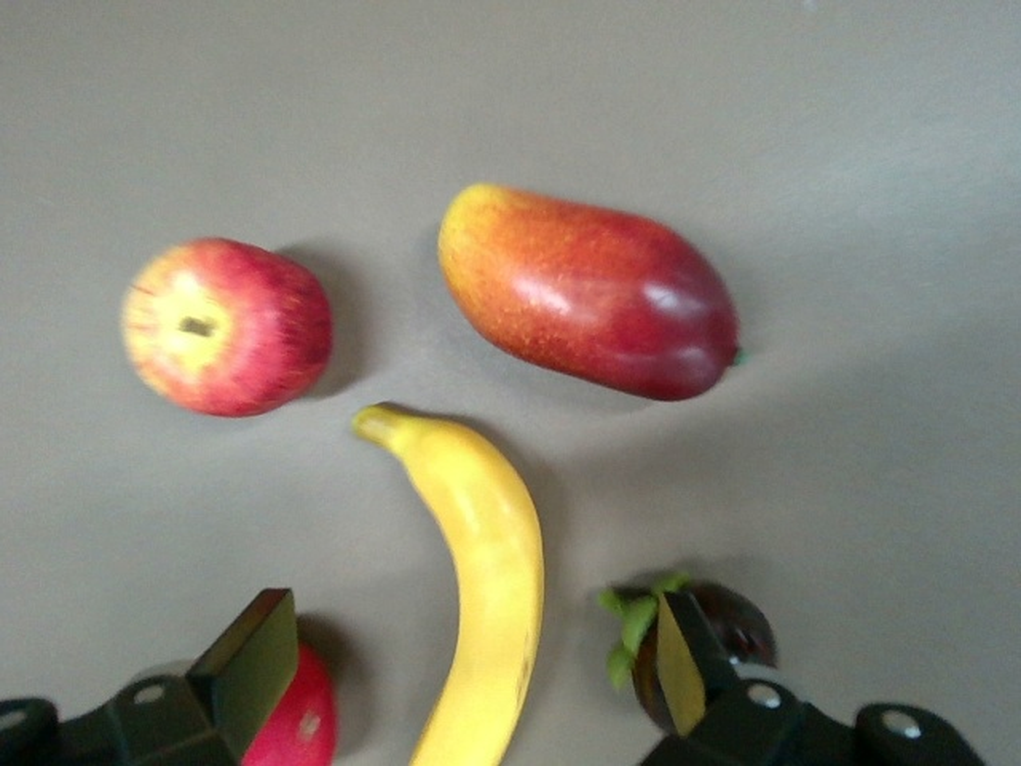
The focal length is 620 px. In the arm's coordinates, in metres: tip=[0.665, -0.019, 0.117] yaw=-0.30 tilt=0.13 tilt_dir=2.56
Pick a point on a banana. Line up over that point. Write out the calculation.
Banana: at (469, 485)
Where the gripper would land: (516, 536)
Offset right in the image ≈ -0.019 m
Offset up in the image ≈ 0.019 m
Image right, in the arm's axes = (cos(yaw), sin(yaw)) = (cos(-0.30), sin(-0.30)) = (0.955, -0.296)
Image up, in the arm's axes = (-sin(yaw), cos(yaw)) = (0.296, 0.955)
Move = offset right × image right + offset up × image up = -0.019 × (0.955, -0.296) + 0.019 × (0.296, 0.955) = (-0.013, 0.024) m
Target = tip + move = (0.665, -0.019) + (-0.013, 0.024) = (0.652, 0.005) m
Length of the move = √((-0.013)² + 0.024²) = 0.027 m
Already lined up (within 0.02 m)? 0.027 ≥ 0.02, so no
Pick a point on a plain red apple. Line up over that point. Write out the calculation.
Plain red apple: at (225, 319)
Where the gripper would land: (516, 536)
Offset right in the image ≈ -0.100 m
Offset up in the image ≈ 0.085 m
Image right, in the arm's axes = (cos(yaw), sin(yaw)) = (cos(-0.30), sin(-0.30)) = (0.955, -0.296)
Image up, in the arm's axes = (-sin(yaw), cos(yaw)) = (0.296, 0.955)
Move = offset right × image right + offset up × image up = -0.100 × (0.955, -0.296) + 0.085 × (0.296, 0.955) = (-0.070, 0.111) m
Target = tip + move = (0.665, -0.019) + (-0.070, 0.111) = (0.595, 0.092) m
Length of the move = √((-0.070)² + 0.111²) = 0.131 m
Already lined up (within 0.02 m)? 0.131 ≥ 0.02, so no
